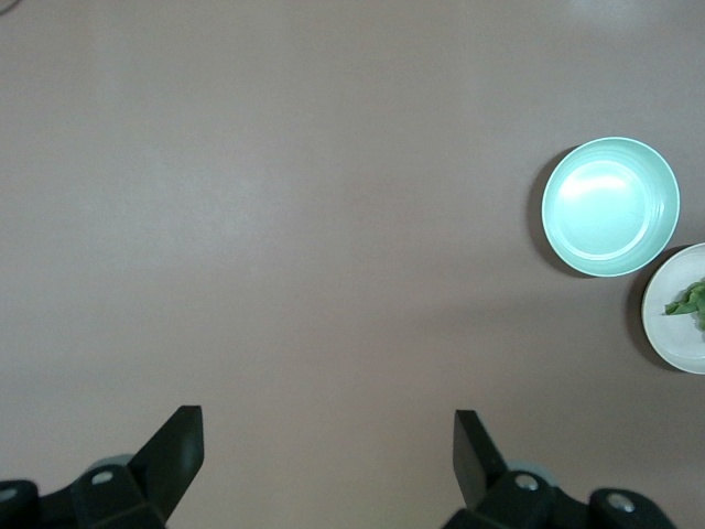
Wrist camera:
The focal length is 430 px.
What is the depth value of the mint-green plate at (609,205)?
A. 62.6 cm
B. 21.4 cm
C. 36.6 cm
A.
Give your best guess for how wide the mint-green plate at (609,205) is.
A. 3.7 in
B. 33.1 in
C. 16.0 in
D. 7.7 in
D.
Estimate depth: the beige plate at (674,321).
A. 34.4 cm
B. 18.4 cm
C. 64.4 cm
C.
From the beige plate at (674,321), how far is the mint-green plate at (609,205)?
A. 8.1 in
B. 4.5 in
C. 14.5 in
A.
